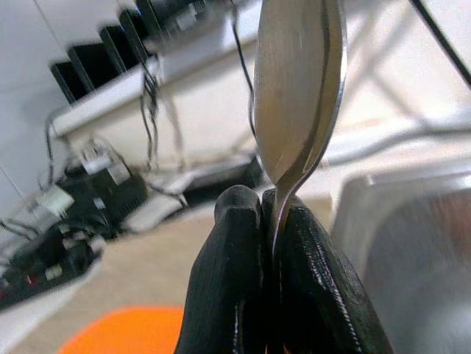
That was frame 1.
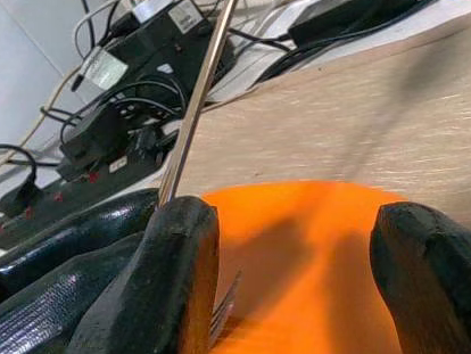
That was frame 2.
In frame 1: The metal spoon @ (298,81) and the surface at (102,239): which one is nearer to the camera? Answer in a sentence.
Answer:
Looking at the metal spoon @ (298,81) and the surface at (102,239), what sits nearer the lens is the metal spoon @ (298,81).
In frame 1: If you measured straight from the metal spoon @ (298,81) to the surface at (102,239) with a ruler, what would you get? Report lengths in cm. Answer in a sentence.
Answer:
In the real scene, the metal spoon @ (298,81) and the surface at (102,239) are separated by 51.7 cm, point to point.
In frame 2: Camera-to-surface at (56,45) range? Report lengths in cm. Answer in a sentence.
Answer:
The z-distance from the camera to the surface at (56,45) is 70.9 cm.
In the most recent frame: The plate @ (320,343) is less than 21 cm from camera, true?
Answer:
yes
